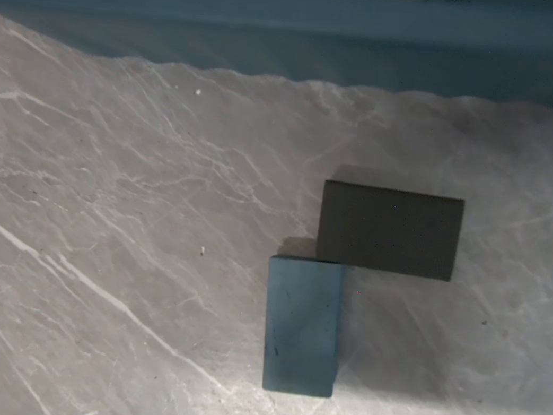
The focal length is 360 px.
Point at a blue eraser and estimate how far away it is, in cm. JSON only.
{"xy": [303, 325], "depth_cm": 12.0}
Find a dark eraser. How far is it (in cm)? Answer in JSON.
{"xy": [390, 230], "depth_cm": 11.4}
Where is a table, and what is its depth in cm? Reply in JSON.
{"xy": [43, 227], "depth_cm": 14.0}
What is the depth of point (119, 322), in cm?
14.0
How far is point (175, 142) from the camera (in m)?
0.129
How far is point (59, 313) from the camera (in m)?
0.143
